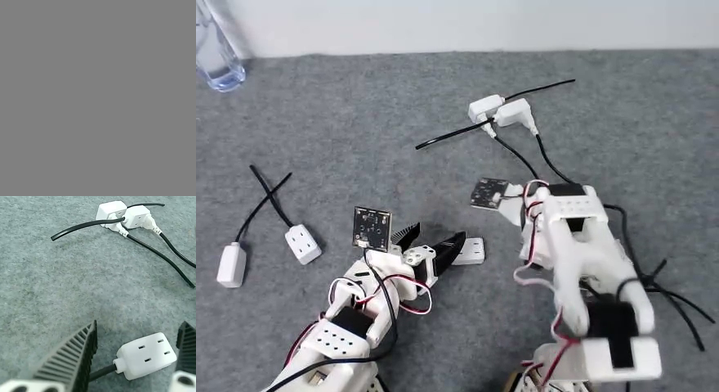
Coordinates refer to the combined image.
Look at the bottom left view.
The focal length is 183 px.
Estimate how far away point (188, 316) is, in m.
0.23
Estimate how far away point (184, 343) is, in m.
0.10
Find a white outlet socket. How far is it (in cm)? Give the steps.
Pixel: (147, 356)
Opposite edges: (113, 368), (170, 345)
Apparent size = sqrt((170 - 113)^2 + (368 - 345)^2) = 61 px
Physical size ≈ 5.9 cm
Depth = focal length * physical size / apparent size = 183 * 5.9 / 61 = 17.7 cm
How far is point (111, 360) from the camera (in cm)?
17.3
